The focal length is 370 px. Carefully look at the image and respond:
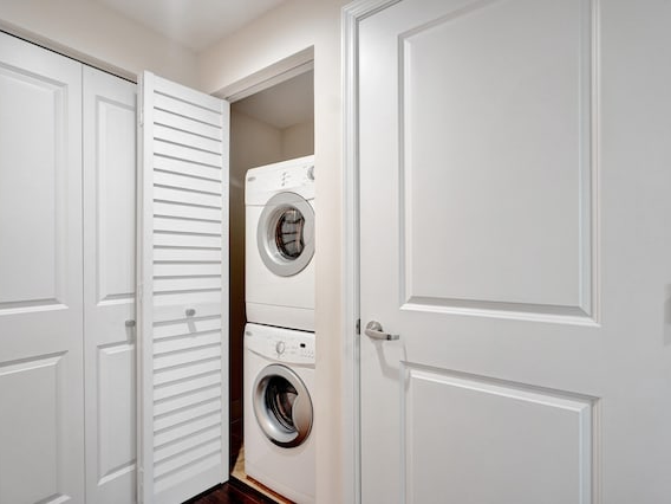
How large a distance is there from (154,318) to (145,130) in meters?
0.81

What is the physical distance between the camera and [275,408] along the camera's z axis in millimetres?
1889

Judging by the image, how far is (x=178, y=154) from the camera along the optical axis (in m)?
1.75

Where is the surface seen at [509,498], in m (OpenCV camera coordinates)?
(0.48, 0.68, 1.01)

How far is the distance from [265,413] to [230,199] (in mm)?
1256

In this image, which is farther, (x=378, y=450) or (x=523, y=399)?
(x=378, y=450)

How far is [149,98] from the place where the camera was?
1.64 meters

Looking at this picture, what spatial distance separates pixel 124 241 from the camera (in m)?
1.74

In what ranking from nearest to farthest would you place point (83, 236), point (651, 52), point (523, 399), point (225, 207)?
1. point (651, 52)
2. point (523, 399)
3. point (83, 236)
4. point (225, 207)

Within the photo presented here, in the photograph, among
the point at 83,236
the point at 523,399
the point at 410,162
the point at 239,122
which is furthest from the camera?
the point at 239,122

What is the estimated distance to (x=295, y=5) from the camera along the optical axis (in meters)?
1.57

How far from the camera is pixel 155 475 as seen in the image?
1.67m

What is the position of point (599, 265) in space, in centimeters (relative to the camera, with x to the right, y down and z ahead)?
(65, 3, 88)

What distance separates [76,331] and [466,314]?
5.10 feet

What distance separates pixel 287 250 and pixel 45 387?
110 cm

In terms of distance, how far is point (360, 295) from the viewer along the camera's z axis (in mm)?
1329

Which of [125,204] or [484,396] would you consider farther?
[125,204]

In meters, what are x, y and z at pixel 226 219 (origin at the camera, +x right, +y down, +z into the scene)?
(-0.56, -0.17, 1.96)

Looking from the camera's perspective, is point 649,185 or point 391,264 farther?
point 391,264

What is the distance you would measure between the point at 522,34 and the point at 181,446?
208 centimetres

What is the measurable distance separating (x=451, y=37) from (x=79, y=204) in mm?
1564

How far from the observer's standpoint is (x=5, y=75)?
4.65ft

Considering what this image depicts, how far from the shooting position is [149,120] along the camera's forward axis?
1644 mm
